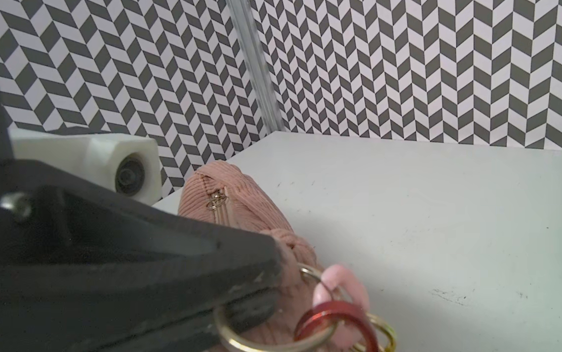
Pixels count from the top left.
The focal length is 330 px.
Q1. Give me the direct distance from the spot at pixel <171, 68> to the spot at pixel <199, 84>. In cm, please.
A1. Roughly 5.7cm.

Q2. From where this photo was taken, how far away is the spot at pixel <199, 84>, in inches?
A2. 25.9in from the camera.

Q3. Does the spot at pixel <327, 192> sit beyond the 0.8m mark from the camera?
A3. No

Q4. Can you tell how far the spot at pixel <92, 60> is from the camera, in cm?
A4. I'd estimate 54.1cm.

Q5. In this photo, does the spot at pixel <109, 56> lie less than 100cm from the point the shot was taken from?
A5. Yes

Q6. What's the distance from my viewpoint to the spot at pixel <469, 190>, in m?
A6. The spot at pixel <469, 190> sits about 0.378m away.

